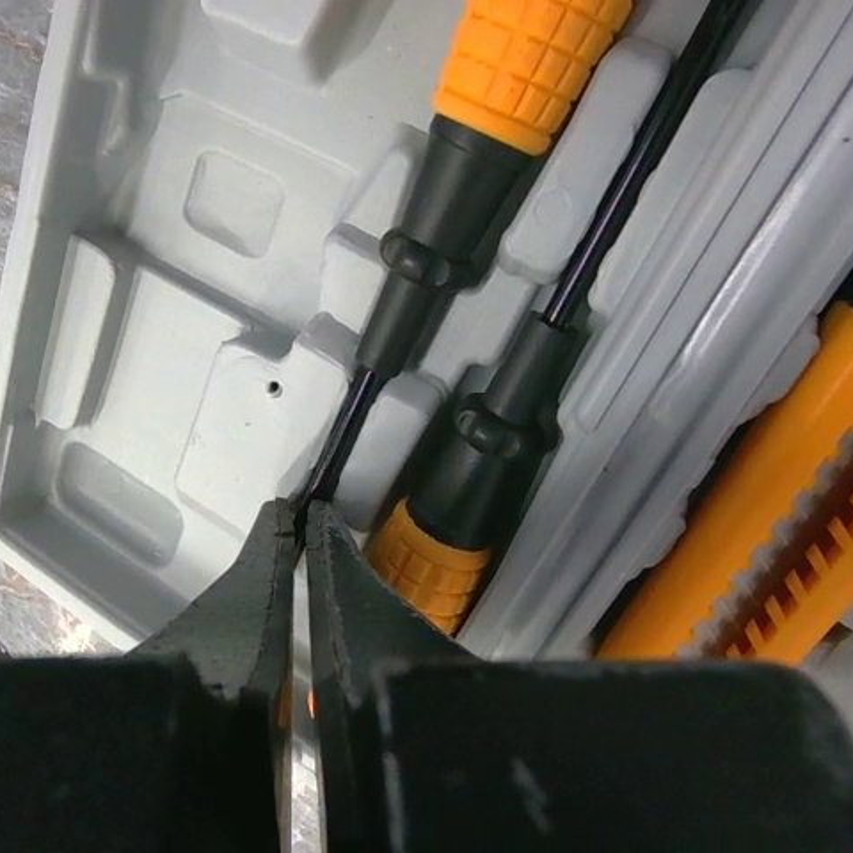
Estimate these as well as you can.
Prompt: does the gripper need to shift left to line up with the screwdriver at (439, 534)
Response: no

